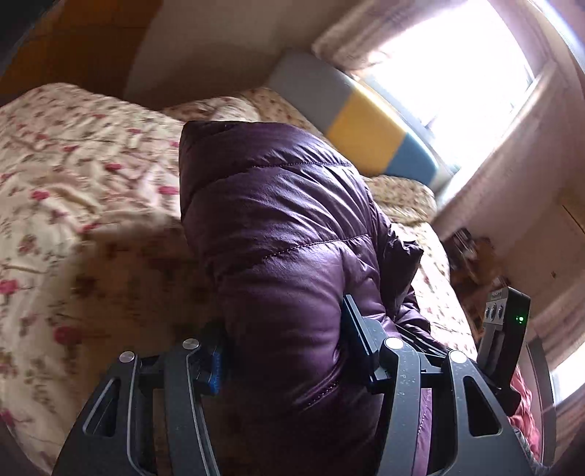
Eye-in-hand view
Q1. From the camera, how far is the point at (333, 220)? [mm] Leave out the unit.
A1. 118

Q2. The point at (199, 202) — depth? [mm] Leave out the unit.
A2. 104

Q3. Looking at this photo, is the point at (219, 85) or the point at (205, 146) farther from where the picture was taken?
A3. point at (219, 85)

